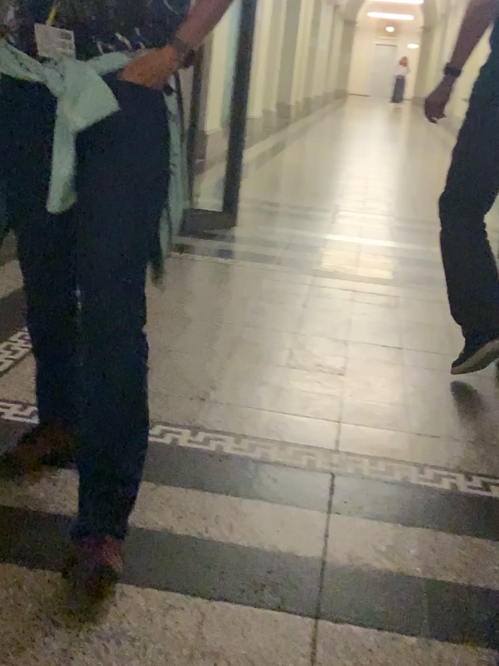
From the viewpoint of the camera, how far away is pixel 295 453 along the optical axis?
2.33 metres

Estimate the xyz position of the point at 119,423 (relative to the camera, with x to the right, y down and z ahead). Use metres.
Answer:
(-0.25, 0.18, 1.75)

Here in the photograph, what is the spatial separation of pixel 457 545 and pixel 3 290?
2.06 m

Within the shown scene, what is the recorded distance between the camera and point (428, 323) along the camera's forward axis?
361 centimetres

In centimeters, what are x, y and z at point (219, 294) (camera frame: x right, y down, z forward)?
(-13, -16, 373)

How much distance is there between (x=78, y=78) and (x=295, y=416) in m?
1.29

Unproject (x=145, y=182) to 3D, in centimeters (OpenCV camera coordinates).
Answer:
(-20, -29, 168)

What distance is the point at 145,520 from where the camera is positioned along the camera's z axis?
192 cm

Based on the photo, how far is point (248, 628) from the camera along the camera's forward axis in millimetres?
1602

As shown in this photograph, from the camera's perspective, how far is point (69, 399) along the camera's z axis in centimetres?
208

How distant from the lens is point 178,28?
170cm

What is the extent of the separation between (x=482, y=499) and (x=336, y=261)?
2.49 meters

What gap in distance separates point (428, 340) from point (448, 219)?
25.4 inches

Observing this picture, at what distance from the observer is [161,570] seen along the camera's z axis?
174 cm

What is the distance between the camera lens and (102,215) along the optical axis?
5.62ft

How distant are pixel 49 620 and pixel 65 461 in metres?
0.58

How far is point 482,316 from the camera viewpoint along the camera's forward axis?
9.28 ft
